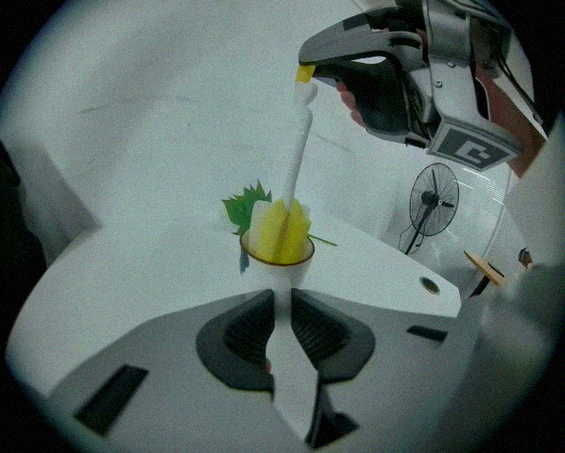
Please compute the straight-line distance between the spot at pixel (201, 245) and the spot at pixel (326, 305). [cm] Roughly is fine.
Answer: roughly 29cm
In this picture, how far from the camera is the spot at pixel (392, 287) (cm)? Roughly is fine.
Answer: roughly 24cm
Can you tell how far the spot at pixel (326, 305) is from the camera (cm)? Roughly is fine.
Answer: roughly 7cm
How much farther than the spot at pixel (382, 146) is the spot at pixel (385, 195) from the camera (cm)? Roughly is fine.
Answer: roughly 36cm
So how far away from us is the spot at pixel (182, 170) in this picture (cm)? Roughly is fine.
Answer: roughly 29cm
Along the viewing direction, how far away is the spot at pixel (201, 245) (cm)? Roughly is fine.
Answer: roughly 27cm
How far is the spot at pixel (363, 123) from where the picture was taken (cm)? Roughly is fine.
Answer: roughly 10cm
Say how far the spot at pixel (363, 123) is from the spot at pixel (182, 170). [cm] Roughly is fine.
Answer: roughly 39cm
